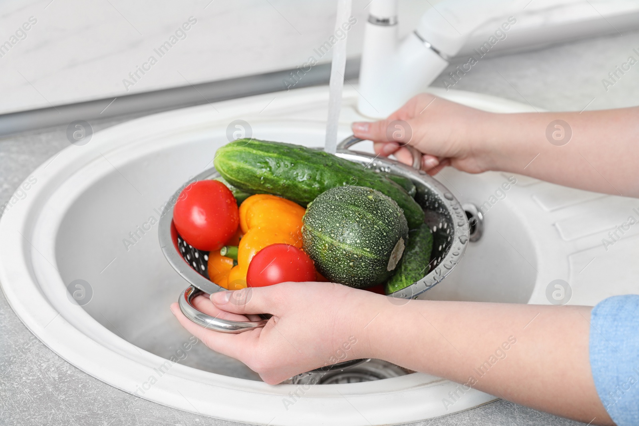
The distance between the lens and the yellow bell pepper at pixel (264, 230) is 65.1 cm.
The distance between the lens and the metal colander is 71.8 cm.
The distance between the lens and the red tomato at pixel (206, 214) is 65.0 cm.
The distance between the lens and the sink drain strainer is 74.7 cm.
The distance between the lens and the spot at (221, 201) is 66.5 cm.
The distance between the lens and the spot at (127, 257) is 77.6 cm.
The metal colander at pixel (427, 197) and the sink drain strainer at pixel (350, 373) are 17.9 cm apart.
